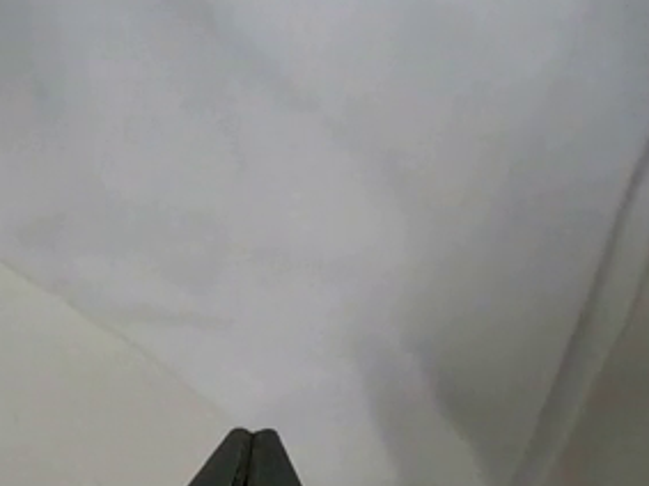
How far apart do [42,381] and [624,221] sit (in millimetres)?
206

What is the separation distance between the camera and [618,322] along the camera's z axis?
0.545 ft

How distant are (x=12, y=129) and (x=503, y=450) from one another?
0.163m

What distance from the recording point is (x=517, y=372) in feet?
0.599

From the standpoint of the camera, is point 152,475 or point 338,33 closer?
point 338,33

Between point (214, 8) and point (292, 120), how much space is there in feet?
0.098

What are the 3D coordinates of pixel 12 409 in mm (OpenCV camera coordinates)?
(-112, 60, 314)

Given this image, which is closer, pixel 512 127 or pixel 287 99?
pixel 512 127

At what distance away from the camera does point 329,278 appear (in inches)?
8.05

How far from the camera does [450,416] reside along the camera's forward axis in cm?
19.6

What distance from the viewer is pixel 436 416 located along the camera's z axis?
0.198m

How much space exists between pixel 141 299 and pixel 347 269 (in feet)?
0.242

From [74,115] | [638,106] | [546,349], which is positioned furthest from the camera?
[74,115]

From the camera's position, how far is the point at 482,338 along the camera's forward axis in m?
0.185

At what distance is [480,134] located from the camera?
0.172 m

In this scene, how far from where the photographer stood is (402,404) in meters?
0.203

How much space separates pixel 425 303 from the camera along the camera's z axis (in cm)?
19.1

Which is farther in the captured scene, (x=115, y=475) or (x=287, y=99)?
(x=115, y=475)

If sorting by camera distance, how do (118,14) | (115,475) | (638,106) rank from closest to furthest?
(638,106), (118,14), (115,475)

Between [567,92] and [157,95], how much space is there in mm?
102

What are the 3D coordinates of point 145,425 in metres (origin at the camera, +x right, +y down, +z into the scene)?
(-0.054, 0.055, 0.267)

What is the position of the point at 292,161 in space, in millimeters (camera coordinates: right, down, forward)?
(-7, -17, 200)

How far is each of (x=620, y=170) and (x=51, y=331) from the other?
0.189 meters
